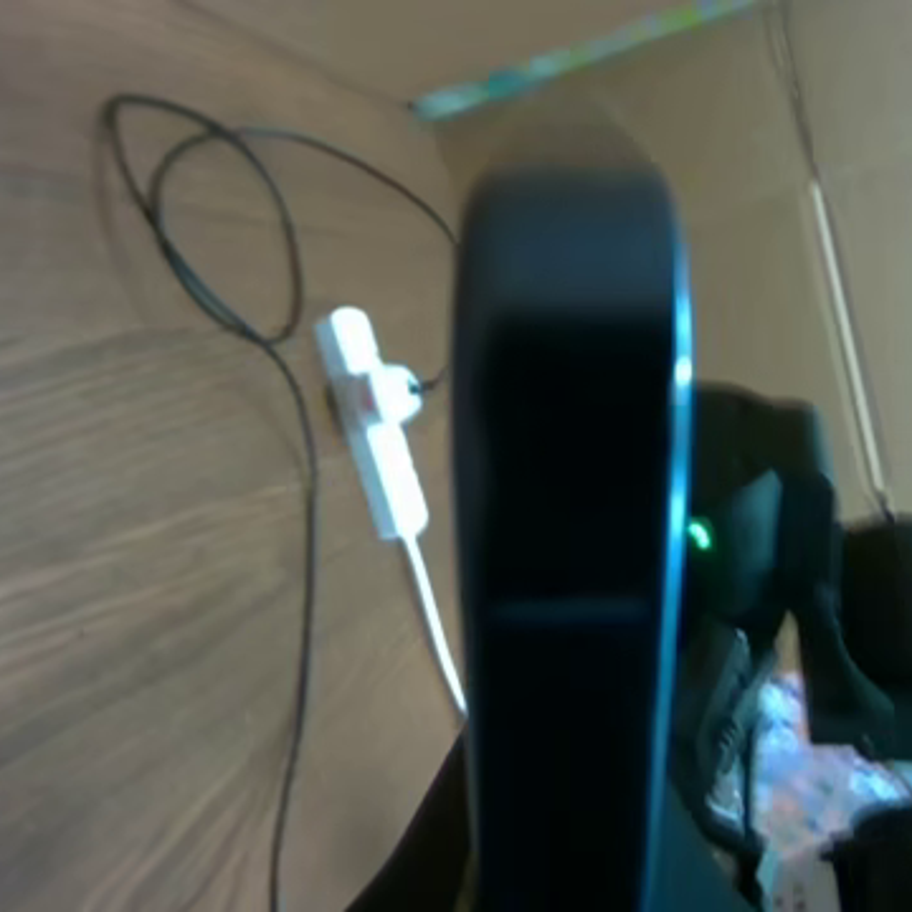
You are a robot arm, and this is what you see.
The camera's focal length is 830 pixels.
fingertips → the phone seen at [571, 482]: 5.6 cm
